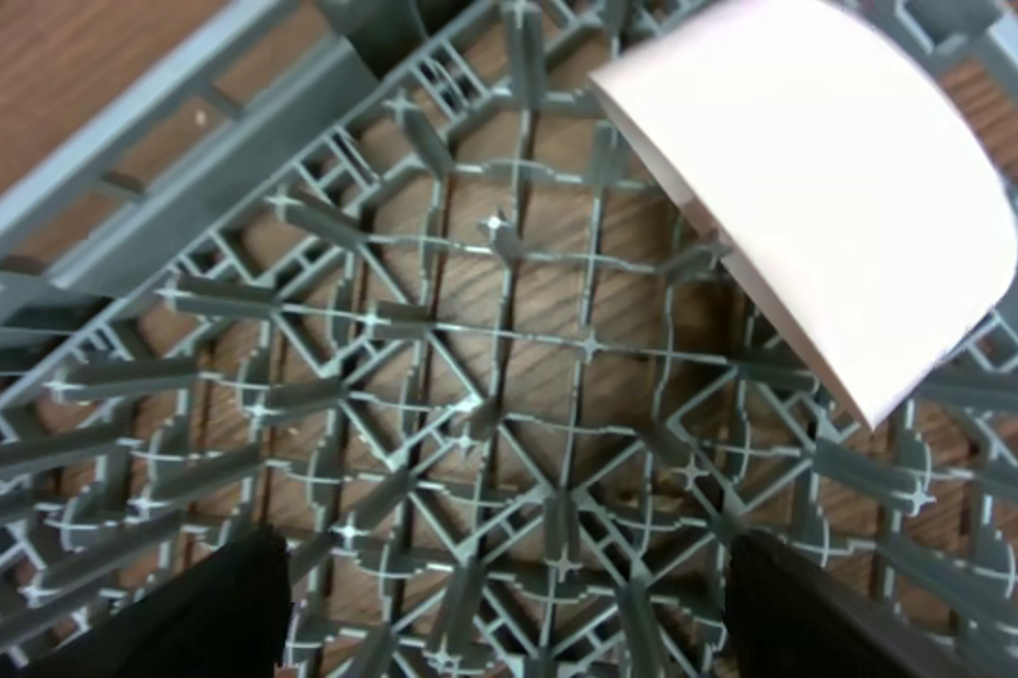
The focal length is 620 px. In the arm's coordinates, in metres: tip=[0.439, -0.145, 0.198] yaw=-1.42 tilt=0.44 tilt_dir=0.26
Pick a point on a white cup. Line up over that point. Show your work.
White cup: pixel (814, 187)
Going straight down, the gripper lands at: (528, 415)
Gap right in the image ≈ 0.061 m
Gap up in the image ≈ 0.066 m
Image right, in the arm's axes = (cos(yaw), sin(yaw)) = (cos(-1.42), sin(-1.42)) = (0.150, -0.989)
Image up, in the arm's axes = (-sin(yaw), cos(yaw)) = (0.989, 0.150)
Move = gap right × image right + gap up × image up = 0.061 × (0.150, -0.989) + 0.066 × (0.989, 0.150) = (0.074, -0.050) m
New position = tip + move = (0.439, -0.145) + (0.074, -0.050) = (0.513, -0.195) m
Distance to move = √(0.074² + (-0.050)²) = 0.089 m
Lined up before the move (within 0.02 m)? 0.089 ≥ 0.02, so no
